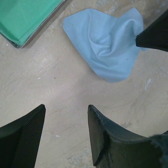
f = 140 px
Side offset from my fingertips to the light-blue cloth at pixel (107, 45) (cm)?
right 5.8
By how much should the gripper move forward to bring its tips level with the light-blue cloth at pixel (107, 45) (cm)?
9.4
